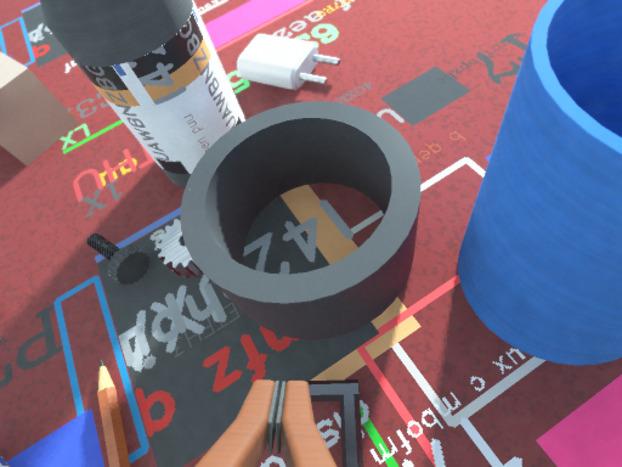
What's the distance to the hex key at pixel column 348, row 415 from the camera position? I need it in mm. It's about 145 millimeters away.
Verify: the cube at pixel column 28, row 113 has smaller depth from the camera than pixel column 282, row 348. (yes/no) No.
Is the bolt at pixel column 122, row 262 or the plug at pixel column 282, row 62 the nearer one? The bolt is nearer the lens.
